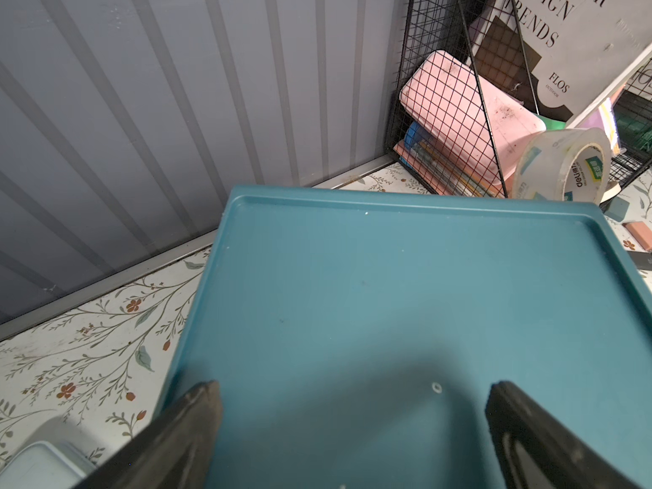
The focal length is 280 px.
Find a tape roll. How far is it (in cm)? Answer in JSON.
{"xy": [565, 157], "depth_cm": 29.6}
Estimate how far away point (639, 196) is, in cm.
48.5
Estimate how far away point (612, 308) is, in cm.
12.6
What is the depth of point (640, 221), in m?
0.46
